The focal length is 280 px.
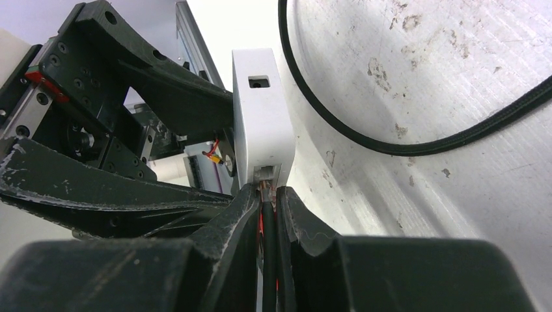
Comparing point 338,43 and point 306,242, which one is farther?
point 338,43

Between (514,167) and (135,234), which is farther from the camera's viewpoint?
(135,234)

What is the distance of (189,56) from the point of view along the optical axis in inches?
23.63

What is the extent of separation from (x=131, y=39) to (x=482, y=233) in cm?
21.7

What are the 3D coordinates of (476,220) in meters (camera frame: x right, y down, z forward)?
(0.095, 0.031, 0.131)

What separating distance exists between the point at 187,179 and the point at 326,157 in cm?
77.6

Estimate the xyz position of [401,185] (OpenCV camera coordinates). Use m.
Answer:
(0.076, 0.018, 0.167)

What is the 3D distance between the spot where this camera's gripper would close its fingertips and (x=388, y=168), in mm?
78

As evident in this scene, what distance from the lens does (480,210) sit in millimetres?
128

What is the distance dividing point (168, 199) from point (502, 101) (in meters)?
0.154

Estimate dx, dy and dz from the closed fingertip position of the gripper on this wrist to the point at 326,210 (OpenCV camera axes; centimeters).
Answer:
(4.9, 3.0, 10.0)

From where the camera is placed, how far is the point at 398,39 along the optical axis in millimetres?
148

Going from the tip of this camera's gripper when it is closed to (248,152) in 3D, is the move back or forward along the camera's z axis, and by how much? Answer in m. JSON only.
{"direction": "back", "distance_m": 0.023}

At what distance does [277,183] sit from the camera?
0.472 ft

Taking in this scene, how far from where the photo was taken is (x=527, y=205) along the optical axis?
112 mm

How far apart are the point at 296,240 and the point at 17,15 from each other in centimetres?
67.8

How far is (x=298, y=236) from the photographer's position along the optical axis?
0.259 ft

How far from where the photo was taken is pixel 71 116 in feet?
0.512

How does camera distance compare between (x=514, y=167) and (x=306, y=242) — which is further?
(x=514, y=167)

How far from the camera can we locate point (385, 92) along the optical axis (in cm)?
16.3

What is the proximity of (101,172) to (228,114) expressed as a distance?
0.327 feet

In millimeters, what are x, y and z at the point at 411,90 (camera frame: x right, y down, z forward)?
(72, -34, 147)

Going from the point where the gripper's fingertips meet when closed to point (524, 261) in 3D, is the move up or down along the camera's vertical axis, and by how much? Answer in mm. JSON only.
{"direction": "down", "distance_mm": 26}

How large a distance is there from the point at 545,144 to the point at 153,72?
0.197m

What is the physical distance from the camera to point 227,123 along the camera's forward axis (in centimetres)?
21.6

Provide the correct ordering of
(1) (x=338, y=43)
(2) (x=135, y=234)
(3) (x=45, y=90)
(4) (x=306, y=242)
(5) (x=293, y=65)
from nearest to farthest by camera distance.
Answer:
(4) (x=306, y=242)
(3) (x=45, y=90)
(2) (x=135, y=234)
(1) (x=338, y=43)
(5) (x=293, y=65)

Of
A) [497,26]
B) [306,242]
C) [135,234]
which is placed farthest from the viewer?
[135,234]
